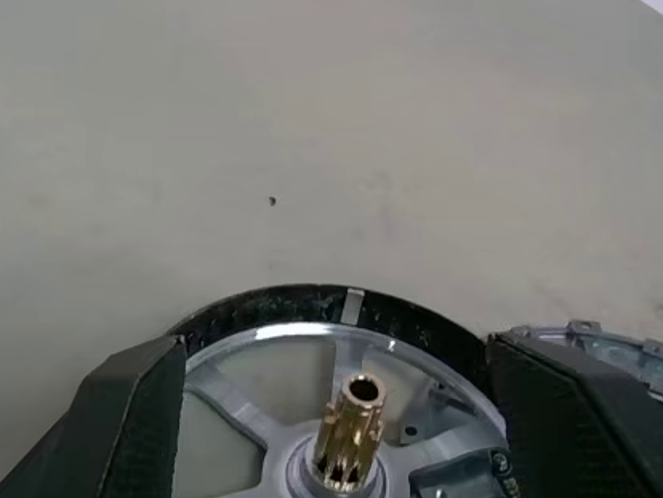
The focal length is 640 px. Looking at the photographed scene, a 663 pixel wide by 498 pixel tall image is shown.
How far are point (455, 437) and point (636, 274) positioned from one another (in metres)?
0.131

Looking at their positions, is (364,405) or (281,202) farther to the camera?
(281,202)

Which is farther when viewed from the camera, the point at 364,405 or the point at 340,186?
the point at 340,186

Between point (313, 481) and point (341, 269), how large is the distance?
7.2cm

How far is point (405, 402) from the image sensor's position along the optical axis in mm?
154

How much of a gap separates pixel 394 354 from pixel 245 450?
0.049 meters

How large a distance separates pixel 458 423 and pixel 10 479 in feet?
0.364

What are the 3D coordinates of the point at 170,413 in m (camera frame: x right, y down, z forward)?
(-0.025, 0.026, 0.095)

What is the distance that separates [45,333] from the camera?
135 mm

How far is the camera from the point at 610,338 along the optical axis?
7.34 inches

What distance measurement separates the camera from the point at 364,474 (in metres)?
0.122

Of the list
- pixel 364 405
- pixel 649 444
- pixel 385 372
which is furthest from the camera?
pixel 385 372

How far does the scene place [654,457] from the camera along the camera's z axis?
6.4 cm

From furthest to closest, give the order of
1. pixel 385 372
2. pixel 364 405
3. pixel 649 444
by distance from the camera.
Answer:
pixel 385 372, pixel 364 405, pixel 649 444

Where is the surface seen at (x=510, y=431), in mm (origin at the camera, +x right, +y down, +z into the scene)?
(28, 29, 100)

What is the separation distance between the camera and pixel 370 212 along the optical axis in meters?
0.208

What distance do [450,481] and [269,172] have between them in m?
0.113

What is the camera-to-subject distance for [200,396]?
0.134 m

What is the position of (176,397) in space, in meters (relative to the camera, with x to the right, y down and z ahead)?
(-0.026, 0.025, 0.101)

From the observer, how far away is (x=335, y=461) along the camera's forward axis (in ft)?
0.393

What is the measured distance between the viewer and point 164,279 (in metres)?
0.159

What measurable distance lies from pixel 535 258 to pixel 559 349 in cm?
13.7

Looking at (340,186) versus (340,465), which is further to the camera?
(340,186)
